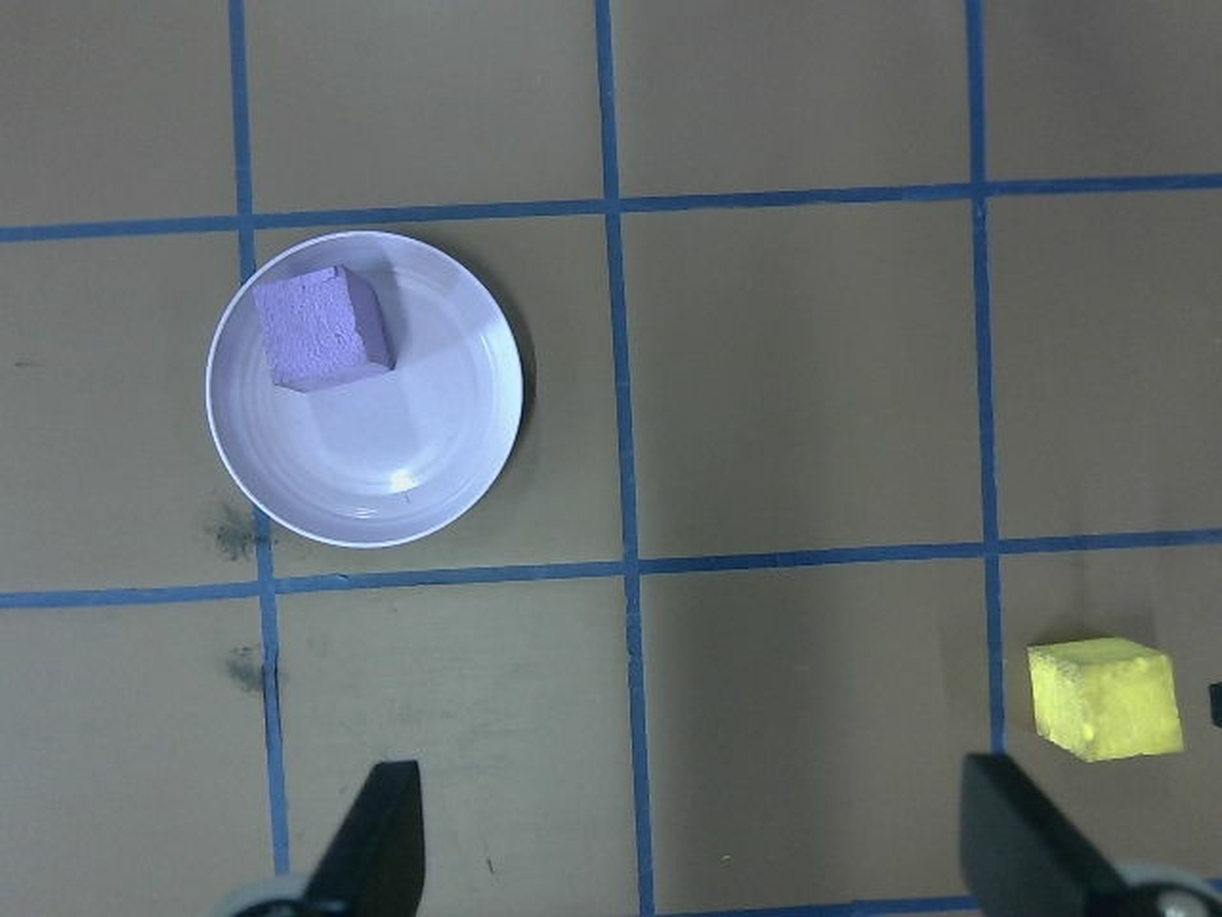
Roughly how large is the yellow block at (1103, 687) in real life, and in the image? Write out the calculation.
Real size ≈ 7.7 cm
Edge pixels: (1098, 638), (1112, 758)
Size in pixels = sqrt((1112 - 1098)^2 + (758 - 638)^2) = 121 px
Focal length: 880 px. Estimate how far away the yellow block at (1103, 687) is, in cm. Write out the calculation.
Depth = focal length * real size / size in pixels = 880 * 7.7 / 121 = 56.0 cm
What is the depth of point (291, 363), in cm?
51.0
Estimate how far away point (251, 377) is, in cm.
56.4
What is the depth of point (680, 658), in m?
0.583
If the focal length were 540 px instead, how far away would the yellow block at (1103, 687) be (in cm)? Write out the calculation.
Depth = focal length * real size / size in pixels = 540 * 7.7 / 121 = 34.4 cm
